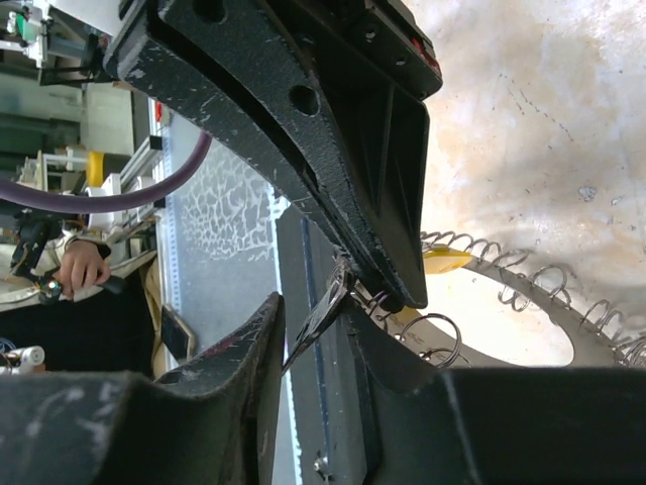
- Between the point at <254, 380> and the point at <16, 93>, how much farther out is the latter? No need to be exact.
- approximately 4112 mm
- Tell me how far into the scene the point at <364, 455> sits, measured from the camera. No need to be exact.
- approximately 76 mm
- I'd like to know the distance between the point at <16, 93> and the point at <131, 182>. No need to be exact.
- approximately 4541 mm
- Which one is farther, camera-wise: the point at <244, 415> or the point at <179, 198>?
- the point at <179, 198>
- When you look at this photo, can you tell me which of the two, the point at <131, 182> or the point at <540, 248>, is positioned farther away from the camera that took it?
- the point at <131, 182>
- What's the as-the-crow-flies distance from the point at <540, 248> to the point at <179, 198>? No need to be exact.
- approximately 631 mm
